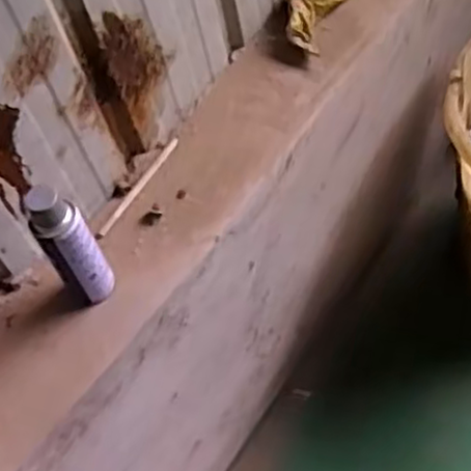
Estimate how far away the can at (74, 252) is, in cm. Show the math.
Endpoints: (33, 185), (107, 299)
Real size ≈ 14.6 cm
Apparent size = √((107 - 33)² + (299 - 185)²) = 136 px
Focal length ≈ 770 px
Distance from the camera = focal length · real size / apparent size = 770 · 14.6 / 136 = 82.7 cm
